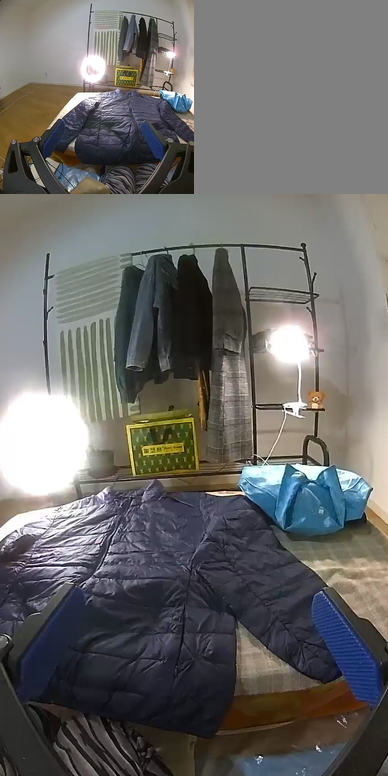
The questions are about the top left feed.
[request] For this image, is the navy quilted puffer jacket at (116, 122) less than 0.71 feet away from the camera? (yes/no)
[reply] no
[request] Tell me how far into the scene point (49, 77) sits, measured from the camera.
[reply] 6.7 feet
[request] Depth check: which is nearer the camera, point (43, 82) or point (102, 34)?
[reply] point (102, 34)
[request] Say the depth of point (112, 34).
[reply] 3.6 feet
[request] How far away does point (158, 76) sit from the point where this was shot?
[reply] 4.8 feet
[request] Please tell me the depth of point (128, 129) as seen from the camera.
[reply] 1.4 feet
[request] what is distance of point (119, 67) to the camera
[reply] 4.4 feet
